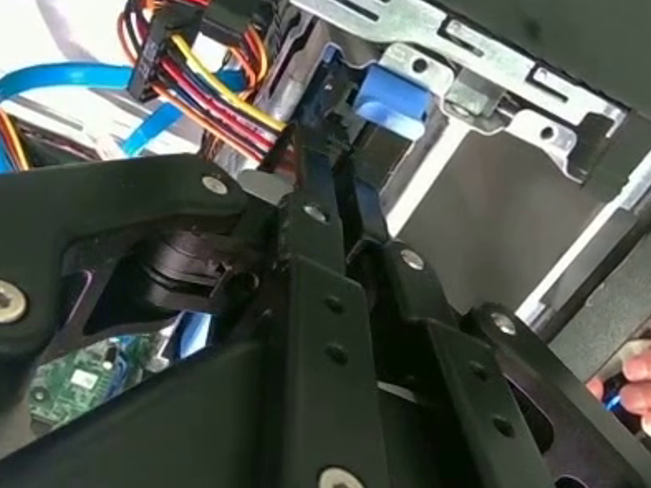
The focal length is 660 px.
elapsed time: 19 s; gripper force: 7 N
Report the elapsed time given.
The elapsed time is 19 s.

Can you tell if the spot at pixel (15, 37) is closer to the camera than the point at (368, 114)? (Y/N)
N

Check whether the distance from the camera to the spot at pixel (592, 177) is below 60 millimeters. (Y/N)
N

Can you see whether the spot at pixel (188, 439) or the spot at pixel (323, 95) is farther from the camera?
spot at pixel (323, 95)

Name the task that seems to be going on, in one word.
Disassembly

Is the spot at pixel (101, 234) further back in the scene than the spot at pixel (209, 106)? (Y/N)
N

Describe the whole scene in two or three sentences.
Black gripper fingers fill the middle and bottom of the view, reaching towards a blue part next to a silver metal bracket. Red, yellow, orange and black wires and a flat blue cable run across the upper left, and a green circuit board shows at the lower left. Part of a person's hand is visible at the right edge.

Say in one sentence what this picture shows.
A black robotic gripper reaches into an open computer case, close to a bundle of coloured wires and a blue part beside a metal bracket.

